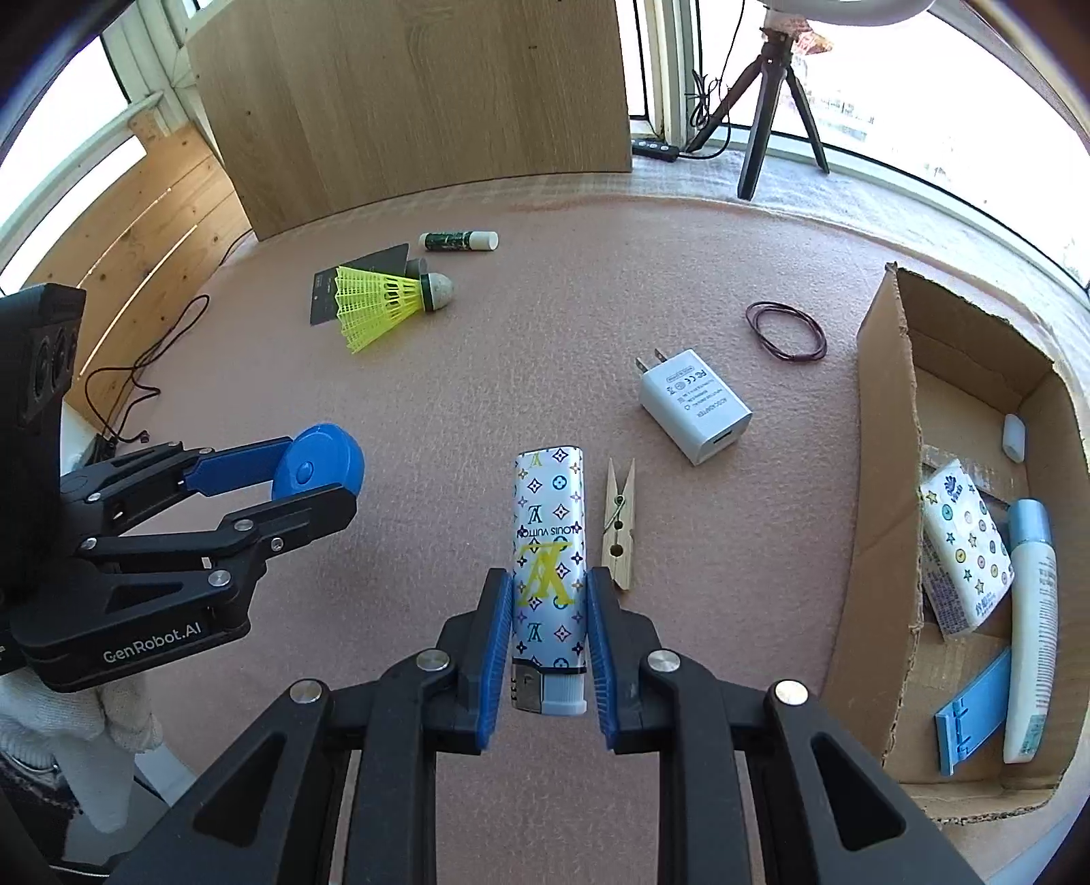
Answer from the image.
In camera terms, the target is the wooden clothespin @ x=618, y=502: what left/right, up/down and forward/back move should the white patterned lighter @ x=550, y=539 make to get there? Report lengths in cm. 3.0 centimetres to the right, 0.6 centimetres up and 6.1 centimetres forward
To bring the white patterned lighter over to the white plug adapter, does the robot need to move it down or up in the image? up
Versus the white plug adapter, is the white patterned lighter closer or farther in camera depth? closer
